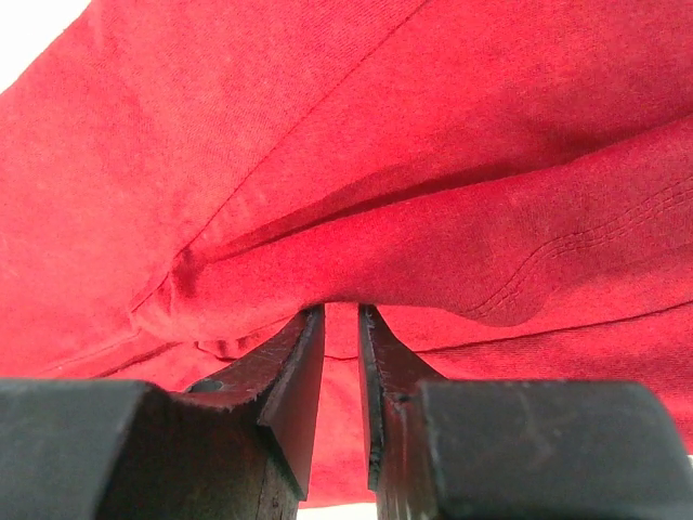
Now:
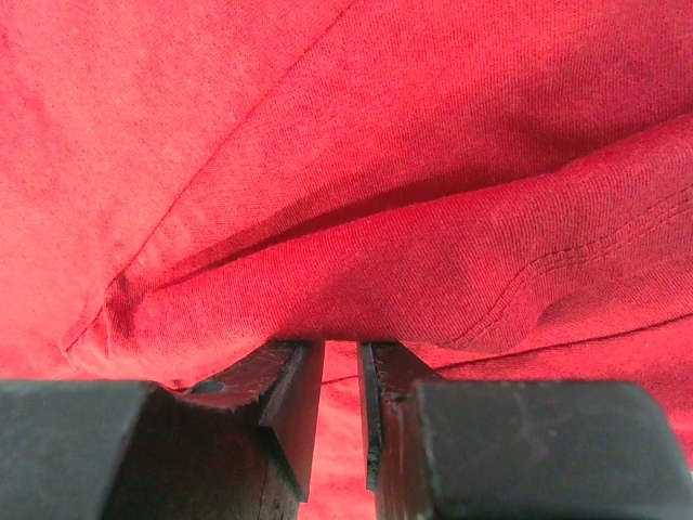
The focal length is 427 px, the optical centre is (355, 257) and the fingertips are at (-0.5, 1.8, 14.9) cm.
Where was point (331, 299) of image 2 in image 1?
[373, 267]
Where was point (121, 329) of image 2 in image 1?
[184, 292]
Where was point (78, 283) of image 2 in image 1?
[147, 255]
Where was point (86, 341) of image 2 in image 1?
[151, 303]
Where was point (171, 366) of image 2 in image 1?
[225, 323]
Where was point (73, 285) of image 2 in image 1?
[142, 257]
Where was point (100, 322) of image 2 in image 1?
[165, 287]
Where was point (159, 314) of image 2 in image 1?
[218, 279]
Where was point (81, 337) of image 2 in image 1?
[147, 300]
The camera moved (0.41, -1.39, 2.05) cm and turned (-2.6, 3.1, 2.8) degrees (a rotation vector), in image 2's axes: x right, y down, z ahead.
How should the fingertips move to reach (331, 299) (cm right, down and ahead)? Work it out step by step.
In image 1: (373, 267)
Lens distortion: small
Corrected for the turn = (373, 267) rotated by (2.6, -3.1, -2.8) degrees = (350, 247)
Parallax in y = 247 - 299 = -52 px
Pixels from centre = 247 - 257 = -10 px
Depth = (focal length · move down - pixels from centre · move ahead) / parallax = (427 · (-1.39) - (-10) · 2.05) / (-52) = (-593.53 - (-20.5)) / (-52) = -573.03 / (-52) = 11.0 cm
Right of the camera = (x - centre x) · depth / focal length = (331 - 355) · 11.0 / 427 = -0.6 cm
Down from the camera = (y - centre y) · depth / focal length = (299 - 257) · 11.0 / 427 = 1.1 cm
Offset = (right, down, depth) - fingertips = (-0.6, 1.1, 11.0) - (-0.5, 1.8, 14.9) = (-0.1, -0.7, -3.9) cm
Between the fingers? no
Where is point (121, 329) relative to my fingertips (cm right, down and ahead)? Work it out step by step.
In image 1: (184, 292)
Lens distortion: small
Corrected for the turn = (184, 292) rotated by (2.6, -3.1, -2.8) degrees = (159, 282)
Parallax in y = 282 - 329 = -47 px
Pixels from centre = 282 - 257 = 25 px
Depth = (focal length · move down - pixels from centre · move ahead) / parallax = (427 · (-1.39) - 25 · 2.05) / (-47) = (-593.53 - 51.25) / (-47) = -644.78 / (-47) = 13.7 cm
Right of the camera = (x - centre x) · depth / focal length = (121 - 355) · 13.7 / 427 = -7.5 cm
Down from the camera = (y - centre y) · depth / focal length = (329 - 257) · 13.7 / 427 = 2.3 cm
Offset = (right, down, depth) - fingertips = (-7.5, 2.3, 13.7) - (-0.5, 1.8, 14.9) = (-7.0, 0.5, -1.2) cm
Between the fingers? no
